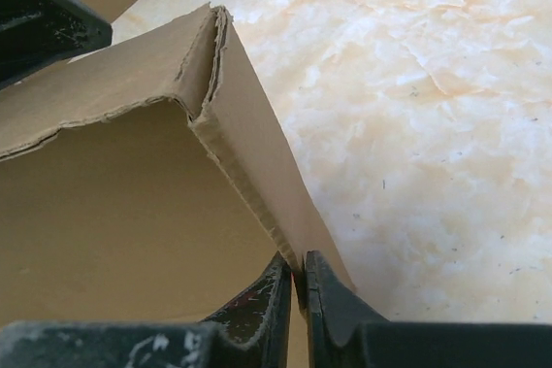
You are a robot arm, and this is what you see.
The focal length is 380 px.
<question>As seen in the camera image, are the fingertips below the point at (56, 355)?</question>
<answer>no</answer>
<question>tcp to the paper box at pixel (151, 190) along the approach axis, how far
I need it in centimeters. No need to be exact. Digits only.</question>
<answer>5</answer>
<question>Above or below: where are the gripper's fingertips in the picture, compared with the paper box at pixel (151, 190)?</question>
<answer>below</answer>
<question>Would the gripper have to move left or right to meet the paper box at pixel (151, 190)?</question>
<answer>left</answer>
